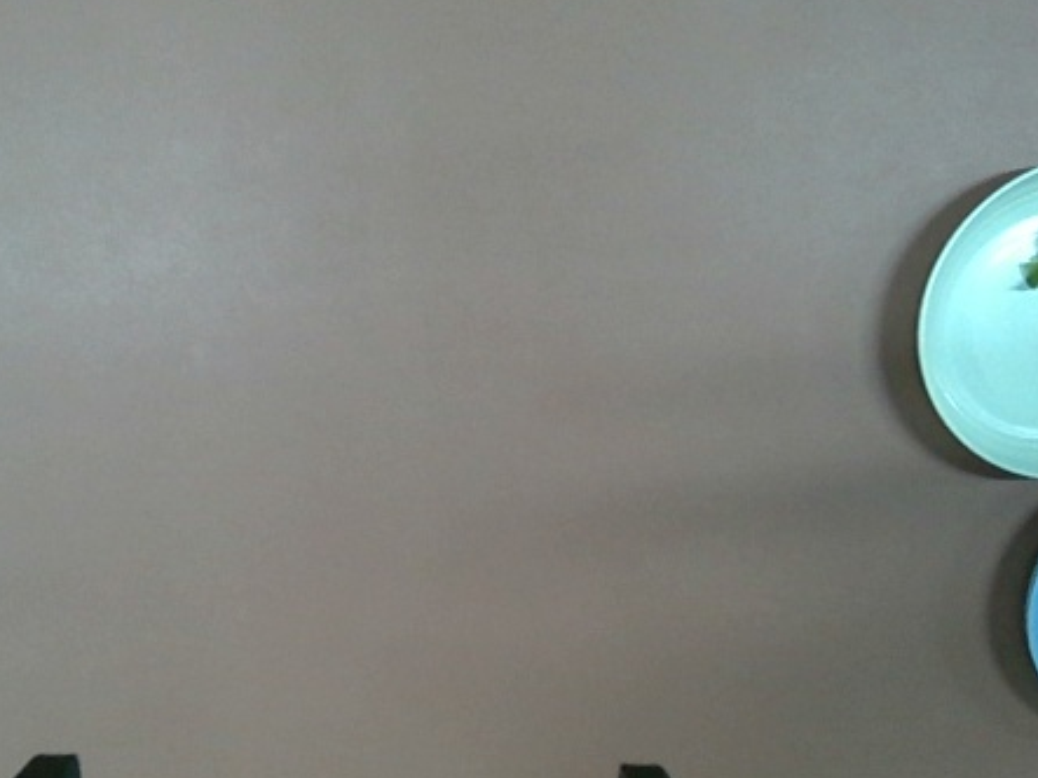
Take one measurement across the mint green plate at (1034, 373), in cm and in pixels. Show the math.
True span ≈ 18.9 cm
Edges: (1034, 169), (1034, 476)
Span in the image = 476 - 169 = 307 px
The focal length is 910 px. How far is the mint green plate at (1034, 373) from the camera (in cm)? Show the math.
Depth = focal length * true span / span in the image = 910 * 18.9 / 307 = 56.0 cm
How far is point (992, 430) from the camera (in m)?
0.58
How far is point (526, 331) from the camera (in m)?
0.59
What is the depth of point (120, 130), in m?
0.57
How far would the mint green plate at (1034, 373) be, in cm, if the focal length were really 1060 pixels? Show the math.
Depth = focal length * true span / span in the image = 1060 * 18.9 / 307 = 65.3 cm
